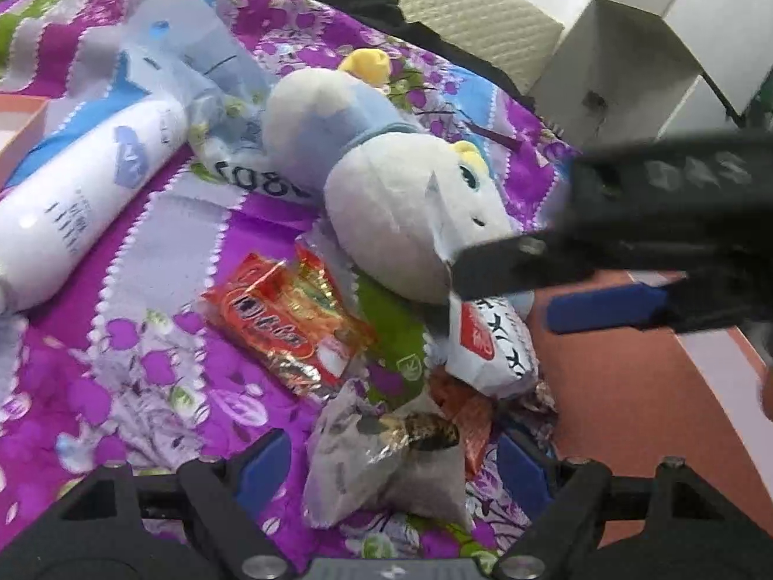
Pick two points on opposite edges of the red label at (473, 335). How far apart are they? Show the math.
Physical size ≈ 2.2 cm
Endpoints: (461, 313), (487, 360)
Apparent size = √((487 − 461)² + (360 − 313)²) = 54 px
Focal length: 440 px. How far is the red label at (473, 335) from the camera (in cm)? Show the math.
Depth = focal length × physical size ÷ apparent size = 440 × 2.2 ÷ 54 = 17.9 cm
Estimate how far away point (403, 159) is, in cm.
25.1
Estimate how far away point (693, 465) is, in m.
0.18
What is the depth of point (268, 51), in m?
0.38
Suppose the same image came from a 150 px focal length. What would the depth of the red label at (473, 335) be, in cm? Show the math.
Depth = focal length × physical size ÷ apparent size = 150 × 2.2 ÷ 54 = 6.1 cm
